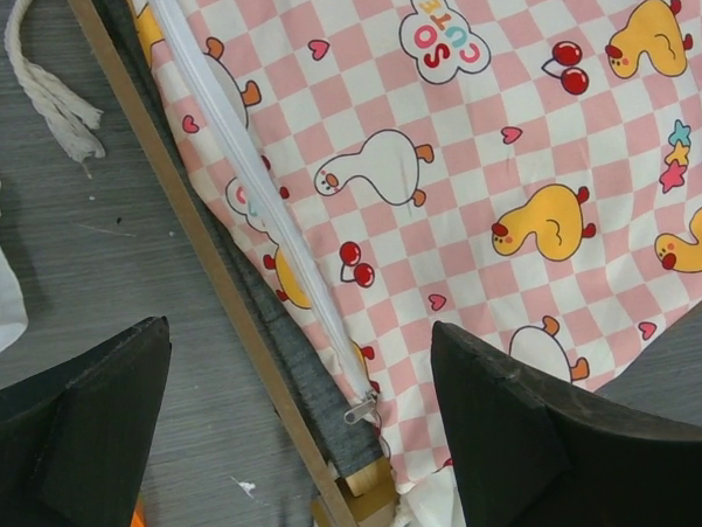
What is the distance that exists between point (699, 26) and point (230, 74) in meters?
0.221

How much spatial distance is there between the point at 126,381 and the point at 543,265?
0.206m

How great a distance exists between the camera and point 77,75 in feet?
1.027

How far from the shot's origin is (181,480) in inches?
13.52

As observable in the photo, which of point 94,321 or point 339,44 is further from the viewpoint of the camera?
point 94,321

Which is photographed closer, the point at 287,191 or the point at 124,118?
the point at 287,191

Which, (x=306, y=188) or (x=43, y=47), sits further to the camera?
(x=43, y=47)

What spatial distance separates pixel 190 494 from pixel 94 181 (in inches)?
8.92

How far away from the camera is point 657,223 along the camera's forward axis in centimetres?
26.1

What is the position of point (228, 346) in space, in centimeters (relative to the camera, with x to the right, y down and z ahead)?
(-8.7, 5.9, 35.1)

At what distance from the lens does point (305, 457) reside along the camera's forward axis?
25.7 cm

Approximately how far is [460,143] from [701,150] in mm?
119

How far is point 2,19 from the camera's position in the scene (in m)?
0.298

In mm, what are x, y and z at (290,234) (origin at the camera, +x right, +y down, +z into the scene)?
(-32, -15, 261)

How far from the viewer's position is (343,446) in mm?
294

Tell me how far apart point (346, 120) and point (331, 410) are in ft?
0.528

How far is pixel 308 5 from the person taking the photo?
8.77 inches

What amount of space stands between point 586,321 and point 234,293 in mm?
171

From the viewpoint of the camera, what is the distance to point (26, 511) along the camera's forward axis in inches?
2.68

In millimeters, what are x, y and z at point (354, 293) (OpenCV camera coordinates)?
(1, 16, 262)

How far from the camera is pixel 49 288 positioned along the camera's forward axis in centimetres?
31.2

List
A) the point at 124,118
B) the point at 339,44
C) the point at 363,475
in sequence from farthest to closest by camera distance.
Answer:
the point at 124,118 > the point at 363,475 > the point at 339,44

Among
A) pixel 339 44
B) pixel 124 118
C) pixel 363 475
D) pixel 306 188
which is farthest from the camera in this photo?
pixel 124 118
